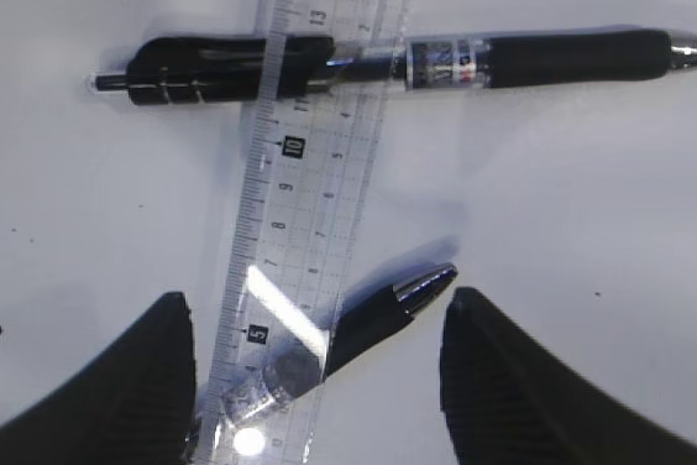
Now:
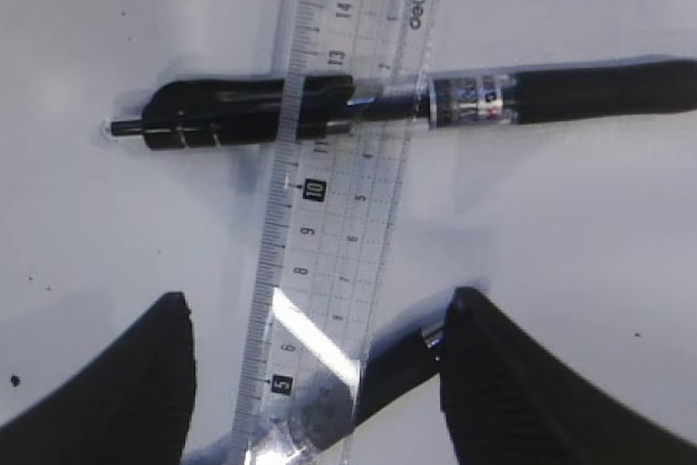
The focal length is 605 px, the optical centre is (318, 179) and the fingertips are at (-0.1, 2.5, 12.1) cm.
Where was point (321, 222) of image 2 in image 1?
[299, 179]
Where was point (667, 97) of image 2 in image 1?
[633, 65]
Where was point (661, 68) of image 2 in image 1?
[629, 37]
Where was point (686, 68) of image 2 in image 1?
[652, 38]
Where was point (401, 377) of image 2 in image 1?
[373, 327]
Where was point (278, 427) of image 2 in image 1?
[254, 375]
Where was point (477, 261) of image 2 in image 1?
[448, 222]
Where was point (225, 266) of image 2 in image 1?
[206, 220]
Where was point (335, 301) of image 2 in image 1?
[311, 255]
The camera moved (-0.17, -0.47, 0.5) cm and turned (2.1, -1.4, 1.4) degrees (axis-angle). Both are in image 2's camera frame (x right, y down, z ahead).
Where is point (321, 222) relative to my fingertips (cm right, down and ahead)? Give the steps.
Match in image 1: (299, 179)
Lens distortion: small
Without the rotation = (299, 179) rotated by (-2.1, 1.4, -1.4) degrees = (314, 201)
Parallax in y = 201 − 222 = -21 px
Pixels from centre = 201 − 179 = 22 px
Depth = (focal length × move down − pixels from centre × move ahead) / parallax = (605 × (-0.47) − 22 × 0.5) / (-21) = (-284.35 − 11) / (-21) = -295.35 / (-21) = 14.1 cm
Right of the camera = (x − centre x) × depth / focal length = (321 − 318) × 14.1 / 605 = 0.1 cm
Down from the camera = (y − centre y) × depth / focal length = (222 − 179) × 14.1 / 605 = 1.0 cm
Offset = (right, down, depth) − fingertips = (0.1, 1.0, 14.1) − (-0.1, 2.5, 12.1) = (0.2, -1.5, 2.0) cm
If I closed now, would that point be between the fingertips? no
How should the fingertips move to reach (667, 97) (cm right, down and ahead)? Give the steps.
Match in image 1: (633, 65)
Lens distortion: small
Without the rotation = (633, 65) rotated by (-2.1, 1.4, -1.4) degrees = (647, 79)
Parallax in x = 647 − 667 = -20 px
Pixels from centre = 647 − 318 = 329 px
Depth = (focal length × move right − pixels from centre × move ahead) / parallax = (605 × (-0.17) − 329 × 0.5) / (-20) = (-102.85 − 164.5) / (-20) = -267.35 / (-20) = 13.4 cm
Right of the camera = (x − centre x) × depth / focal length = (667 − 318) × 13.4 / 605 = 7.7 cm
Down from the camera = (y − centre y) × depth / focal length = (97 − 179) × 13.4 / 605 = -1.8 cm
Offset = (right, down, depth) − fingertips = (7.7, -1.8, 13.4) − (-0.1, 2.5, 12.1) = (7.8, -4.3, 1.3) cm
If I closed now, would that point be between the fingertips? no
